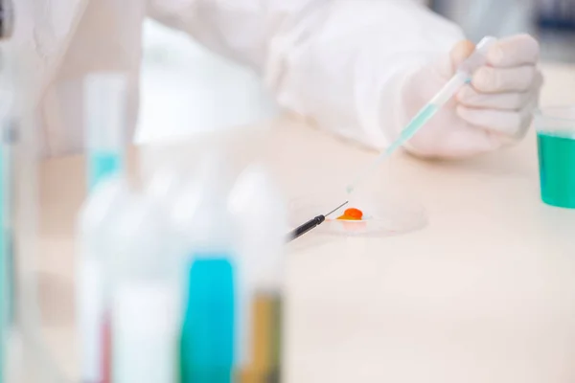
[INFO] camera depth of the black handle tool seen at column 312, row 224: 27.1 in
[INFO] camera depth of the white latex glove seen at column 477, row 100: 30.8 in
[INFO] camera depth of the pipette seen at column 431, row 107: 29.3 in
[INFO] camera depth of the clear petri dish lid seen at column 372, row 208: 28.8 in
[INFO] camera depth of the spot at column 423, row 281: 24.5 in
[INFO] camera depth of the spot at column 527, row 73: 30.8 in
